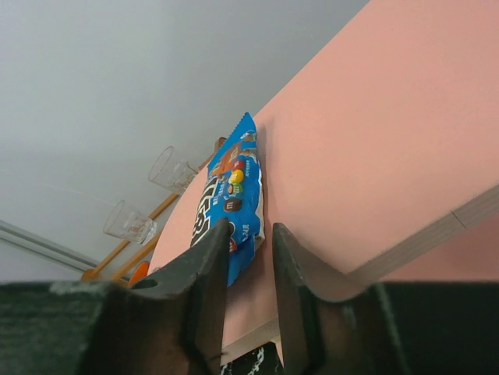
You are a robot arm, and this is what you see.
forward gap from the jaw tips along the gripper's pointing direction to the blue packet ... 1.0 inches
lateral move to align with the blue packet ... 0.4 inches left
